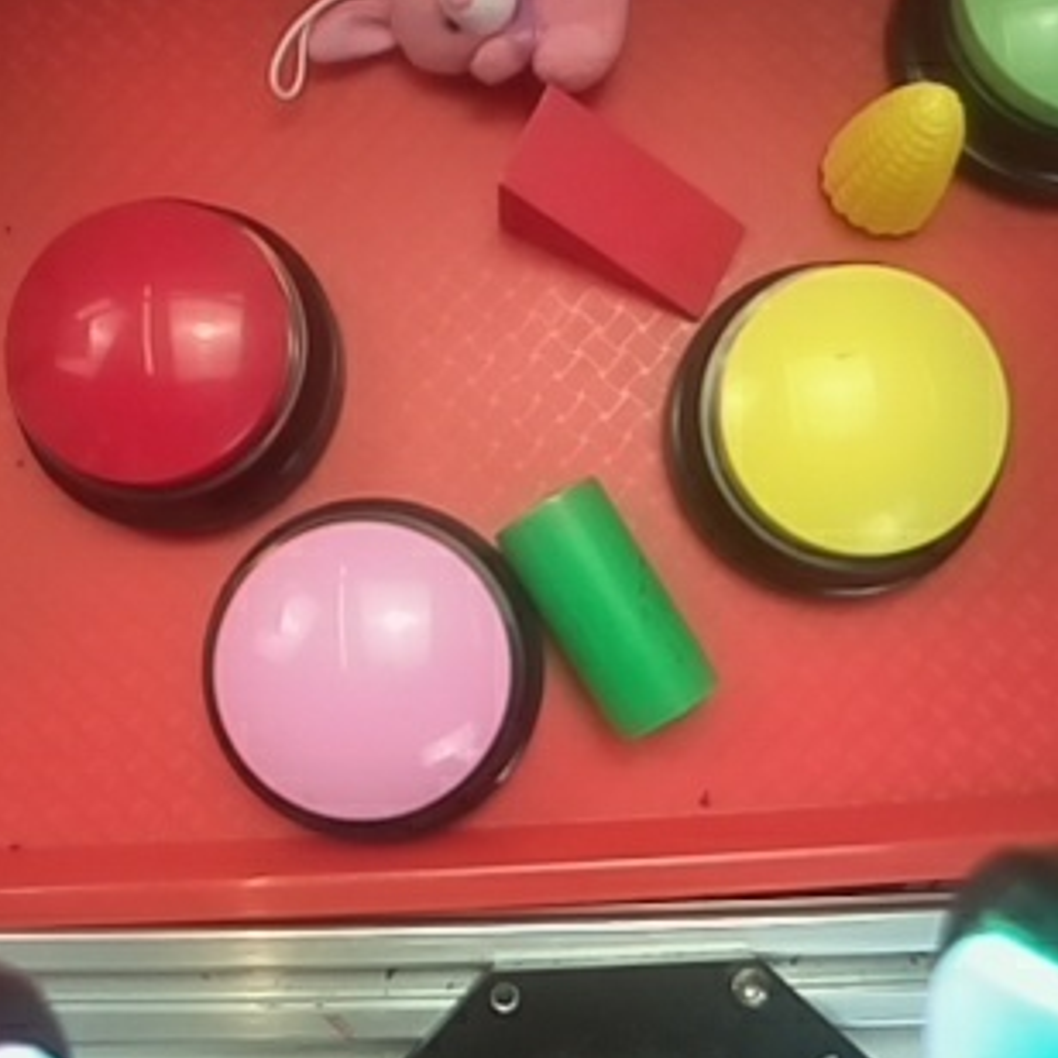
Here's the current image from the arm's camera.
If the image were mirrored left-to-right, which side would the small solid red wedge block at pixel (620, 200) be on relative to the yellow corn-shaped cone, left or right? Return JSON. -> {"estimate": "right"}
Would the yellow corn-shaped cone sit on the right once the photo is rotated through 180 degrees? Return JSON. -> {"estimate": "no"}
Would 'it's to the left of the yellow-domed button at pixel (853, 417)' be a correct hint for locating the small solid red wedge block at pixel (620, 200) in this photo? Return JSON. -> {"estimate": "yes"}
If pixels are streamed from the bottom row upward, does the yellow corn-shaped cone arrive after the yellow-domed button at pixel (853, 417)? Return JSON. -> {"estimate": "yes"}
